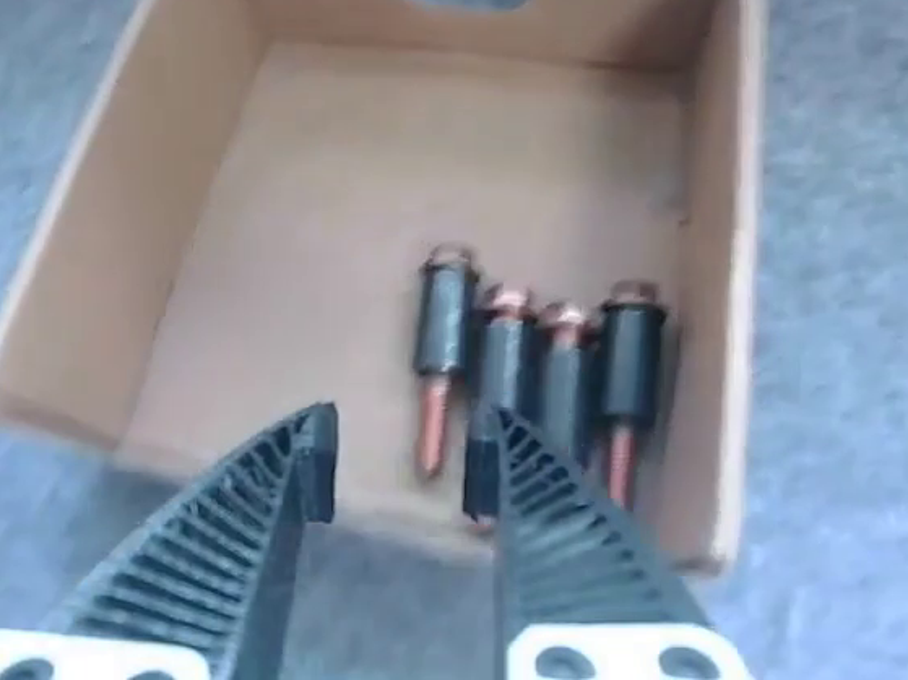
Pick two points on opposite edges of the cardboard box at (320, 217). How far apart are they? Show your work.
Real size ≈ 19.5 cm
Edges: (49, 200), (754, 245)
Size in the image = √((754 − 49)² + (245 − 200)²) = 706 px
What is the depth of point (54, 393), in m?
0.220
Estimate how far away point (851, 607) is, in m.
0.202
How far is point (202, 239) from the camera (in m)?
0.286
